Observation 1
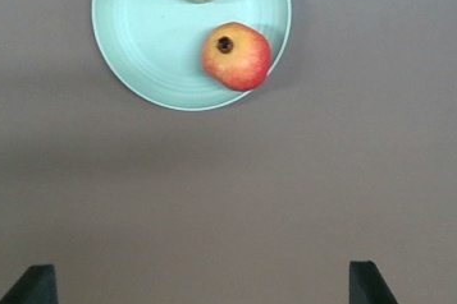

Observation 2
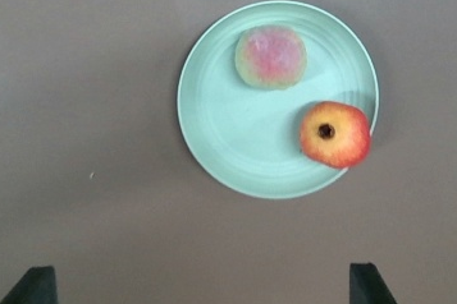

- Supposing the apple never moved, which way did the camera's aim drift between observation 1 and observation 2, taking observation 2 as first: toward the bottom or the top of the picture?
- The bottom
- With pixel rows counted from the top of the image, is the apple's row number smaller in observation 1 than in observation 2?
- Yes
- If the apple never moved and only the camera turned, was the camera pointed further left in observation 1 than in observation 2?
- No
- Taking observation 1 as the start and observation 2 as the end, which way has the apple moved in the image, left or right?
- Right
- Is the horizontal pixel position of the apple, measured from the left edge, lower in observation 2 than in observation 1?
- No
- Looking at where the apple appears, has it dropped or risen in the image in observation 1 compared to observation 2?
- Risen
